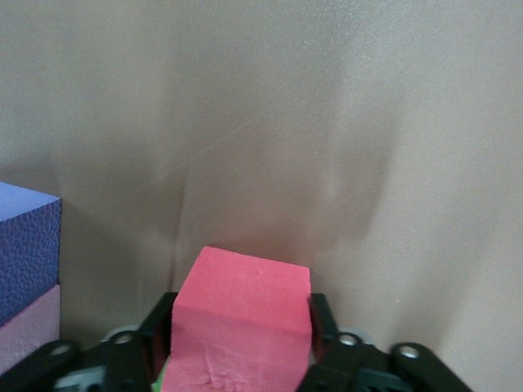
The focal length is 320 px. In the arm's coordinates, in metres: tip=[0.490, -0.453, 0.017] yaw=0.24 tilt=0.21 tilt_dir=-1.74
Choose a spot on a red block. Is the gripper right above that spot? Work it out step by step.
Red block: at (242, 331)
Spot straight below the gripper: (244, 319)
Error right in the picture ≈ 0.005 m
Error up in the picture ≈ 0.018 m (as if seen from straight overhead; perspective puts the point's pixel below the landing spot)
Picture right, in the arm's axes = (cos(yaw), sin(yaw)) = (cos(0.24), sin(0.24)) = (0.971, 0.238)
Picture up, in the arm's axes = (-sin(yaw), cos(yaw)) = (-0.238, 0.971)
Move = error right * picture right + error up * picture up = 0.005 * (0.971, 0.238) + 0.018 * (-0.238, 0.971) = (0.001, 0.019) m
New position = tip + move = (0.490, -0.453) + (0.001, 0.019) = (0.491, -0.434) m
Distance to move = sqrt(0.001^2 + 0.019^2) = 0.019 m
Lined up (within 0.02 m)? 0.019 < 0.02, so yes
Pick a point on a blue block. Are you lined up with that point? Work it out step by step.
Blue block: at (29, 212)
Spot straight below the gripper: (244, 319)
Error right in the picture ≈ -0.110 m
Error up in the picture ≈ 0.057 m
Picture right, in the arm's axes = (cos(yaw), sin(yaw)) = (cos(0.24), sin(0.24)) = (0.971, 0.238)
Picture up, in the arm's axes = (-sin(yaw), cos(yaw)) = (-0.238, 0.971)
Move = error right * picture right + error up * picture up = -0.110 * (0.971, 0.238) + 0.057 * (-0.238, 0.971) = (-0.120, 0.029) m
New position = tip + move = (0.490, -0.453) + (-0.120, 0.029) = (0.370, -0.424) m
Distance to move = sqrt((-0.120)^2 + 0.029^2) = 0.123 m
Lined up (within 0.02 m)? 0.123 >= 0.02, so no
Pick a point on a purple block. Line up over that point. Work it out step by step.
Purple block: at (31, 328)
Spot straight below the gripper: (244, 319)
Error right in the picture ≈ -0.126 m
Error up in the picture ≈ -0.014 m
Picture right, in the arm's axes = (cos(yaw), sin(yaw)) = (cos(0.24), sin(0.24)) = (0.971, 0.238)
Picture up, in the arm's axes = (-sin(yaw), cos(yaw)) = (-0.238, 0.971)
Move = error right * picture right + error up * picture up = -0.126 * (0.971, 0.238) + (-0.014) * (-0.238, 0.971) = (-0.119, -0.044) m
New position = tip + move = (0.490, -0.453) + (-0.119, -0.044) = (0.371, -0.497) m
Distance to move = sqrt((-0.119)^2 + (-0.044)^2) = 0.127 m
Already lined up (within 0.02 m)? 0.127 >= 0.02, so no
